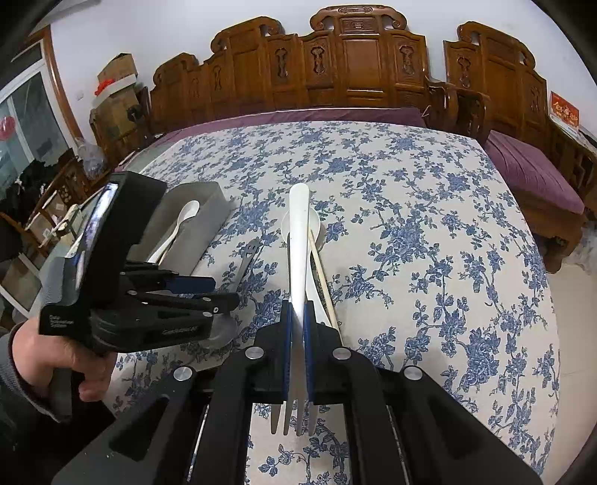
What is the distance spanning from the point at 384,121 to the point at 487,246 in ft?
2.72

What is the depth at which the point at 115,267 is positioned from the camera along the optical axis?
0.326 ft

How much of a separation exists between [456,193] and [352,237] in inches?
8.57

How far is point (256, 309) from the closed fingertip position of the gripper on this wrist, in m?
0.13

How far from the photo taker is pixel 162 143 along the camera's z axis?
1318 mm

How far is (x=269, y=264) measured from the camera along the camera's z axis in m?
0.28

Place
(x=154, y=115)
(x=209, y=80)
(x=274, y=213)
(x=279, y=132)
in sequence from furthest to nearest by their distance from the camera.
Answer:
(x=154, y=115), (x=209, y=80), (x=279, y=132), (x=274, y=213)

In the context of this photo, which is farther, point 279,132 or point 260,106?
point 260,106

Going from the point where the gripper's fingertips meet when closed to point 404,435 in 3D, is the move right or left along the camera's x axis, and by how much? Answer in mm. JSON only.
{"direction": "right", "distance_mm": 32}

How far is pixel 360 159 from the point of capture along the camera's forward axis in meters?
0.42

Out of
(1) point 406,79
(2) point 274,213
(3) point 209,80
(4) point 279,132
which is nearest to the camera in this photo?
(2) point 274,213

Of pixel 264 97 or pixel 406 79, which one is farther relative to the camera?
pixel 264 97

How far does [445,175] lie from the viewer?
0.35m

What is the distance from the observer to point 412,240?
0.27 m

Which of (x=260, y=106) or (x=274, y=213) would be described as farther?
(x=260, y=106)

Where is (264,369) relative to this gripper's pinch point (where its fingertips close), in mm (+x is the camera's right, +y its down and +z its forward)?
(-13, 5, -56)

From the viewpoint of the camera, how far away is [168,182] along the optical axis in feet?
1.71

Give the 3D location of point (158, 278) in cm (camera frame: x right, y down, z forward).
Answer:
(-13.0, 2.4, 18.6)

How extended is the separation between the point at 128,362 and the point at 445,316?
0.38m

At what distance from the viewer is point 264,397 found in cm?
6.6

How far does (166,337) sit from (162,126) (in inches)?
83.66

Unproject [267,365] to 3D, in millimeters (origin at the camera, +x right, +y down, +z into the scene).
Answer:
(-11, 41, 76)

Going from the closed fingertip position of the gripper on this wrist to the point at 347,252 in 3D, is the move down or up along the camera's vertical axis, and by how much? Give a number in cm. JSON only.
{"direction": "up", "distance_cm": 3.5}

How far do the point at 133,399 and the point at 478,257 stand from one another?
1.529 ft

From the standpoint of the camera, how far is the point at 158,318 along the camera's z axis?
0.12m

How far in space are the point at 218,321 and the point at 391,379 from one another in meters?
0.20

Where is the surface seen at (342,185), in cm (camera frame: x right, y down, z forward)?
(7.5, -10.9, 36.6)
